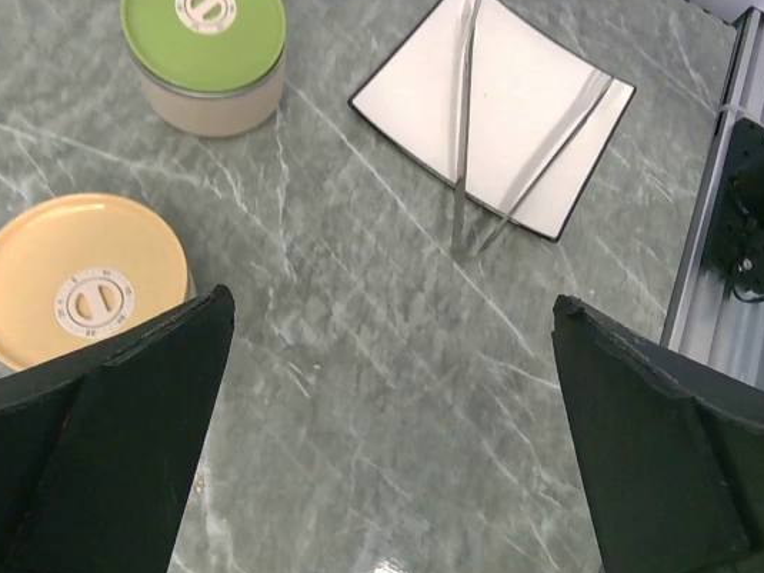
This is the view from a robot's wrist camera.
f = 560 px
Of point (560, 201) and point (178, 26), point (178, 26) is higher.
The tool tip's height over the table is 28 centimeters.
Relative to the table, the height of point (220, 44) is 7 centimeters.
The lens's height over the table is 42 centimeters.
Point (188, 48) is 7 centimeters above the table.
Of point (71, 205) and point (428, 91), point (428, 91) is lower.
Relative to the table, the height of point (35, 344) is 7 centimeters.
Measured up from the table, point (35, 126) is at 0 centimeters.
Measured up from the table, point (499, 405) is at 0 centimeters.
